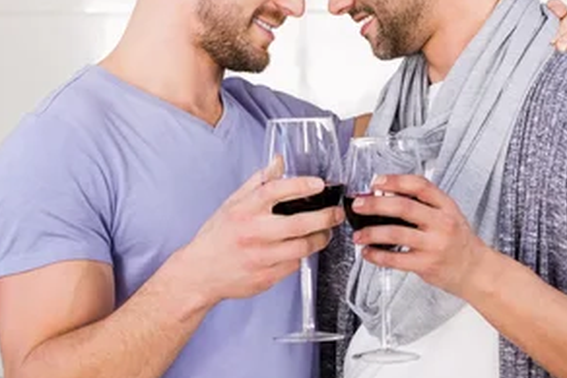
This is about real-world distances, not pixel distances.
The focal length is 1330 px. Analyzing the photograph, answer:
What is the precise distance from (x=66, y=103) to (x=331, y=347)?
1.68 ft

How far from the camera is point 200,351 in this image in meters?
1.62

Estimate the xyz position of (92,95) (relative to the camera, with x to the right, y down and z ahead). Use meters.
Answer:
(-0.24, -0.12, 1.66)

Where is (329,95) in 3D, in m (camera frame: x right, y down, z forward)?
(0.12, -0.25, 3.52)

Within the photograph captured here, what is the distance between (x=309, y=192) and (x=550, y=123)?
38 cm

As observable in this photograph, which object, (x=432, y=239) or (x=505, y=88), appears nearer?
(x=432, y=239)

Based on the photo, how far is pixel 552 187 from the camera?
60.5 inches

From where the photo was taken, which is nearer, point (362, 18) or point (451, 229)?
point (451, 229)

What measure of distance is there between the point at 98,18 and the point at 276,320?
2.03 metres

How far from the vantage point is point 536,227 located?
155 cm

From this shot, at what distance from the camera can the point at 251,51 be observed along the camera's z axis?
1.75m

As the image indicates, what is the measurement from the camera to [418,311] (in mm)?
1606

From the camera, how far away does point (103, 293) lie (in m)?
1.53

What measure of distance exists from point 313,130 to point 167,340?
278mm

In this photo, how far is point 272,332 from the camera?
5.42 ft

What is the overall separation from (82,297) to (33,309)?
5 centimetres

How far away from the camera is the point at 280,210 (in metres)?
1.35

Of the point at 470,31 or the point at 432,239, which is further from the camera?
the point at 470,31

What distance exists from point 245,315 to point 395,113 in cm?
39

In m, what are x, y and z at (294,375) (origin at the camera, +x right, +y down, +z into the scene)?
(0.01, 0.23, 1.67)

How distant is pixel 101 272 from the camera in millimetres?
1530
